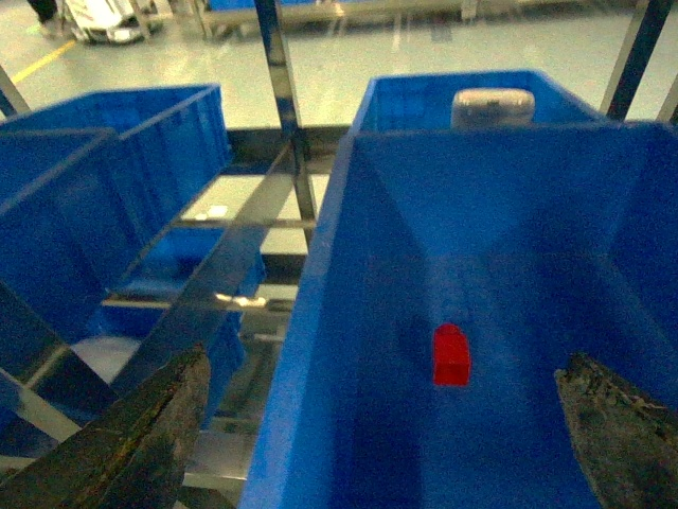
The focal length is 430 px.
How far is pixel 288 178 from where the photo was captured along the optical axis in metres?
0.899

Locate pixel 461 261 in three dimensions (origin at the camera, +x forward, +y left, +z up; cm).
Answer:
(55.8, -15.1, 0.1)

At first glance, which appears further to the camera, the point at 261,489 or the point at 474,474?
the point at 474,474

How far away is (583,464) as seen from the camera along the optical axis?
0.090m

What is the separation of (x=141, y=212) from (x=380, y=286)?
15.21 inches

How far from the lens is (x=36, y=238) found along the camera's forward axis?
0.434m

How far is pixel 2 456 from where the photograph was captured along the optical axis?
38.5 cm

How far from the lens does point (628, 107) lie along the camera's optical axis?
0.803m

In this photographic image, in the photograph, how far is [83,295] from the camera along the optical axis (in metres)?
0.510

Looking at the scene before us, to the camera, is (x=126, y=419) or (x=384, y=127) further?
(x=384, y=127)

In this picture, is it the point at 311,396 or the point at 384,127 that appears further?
the point at 384,127

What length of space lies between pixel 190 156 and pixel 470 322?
60.4 centimetres

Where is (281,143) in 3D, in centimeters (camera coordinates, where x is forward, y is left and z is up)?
(95.1, 14.8, 26.7)

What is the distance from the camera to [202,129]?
2.756ft

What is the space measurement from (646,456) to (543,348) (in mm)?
400

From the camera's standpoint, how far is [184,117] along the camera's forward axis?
0.766 meters

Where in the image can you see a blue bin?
(509,212)

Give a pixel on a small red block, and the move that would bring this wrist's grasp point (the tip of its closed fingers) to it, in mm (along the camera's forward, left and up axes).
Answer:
(451, 355), offset (294, -89, -65)

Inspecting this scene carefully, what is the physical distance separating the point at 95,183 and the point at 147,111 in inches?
19.94
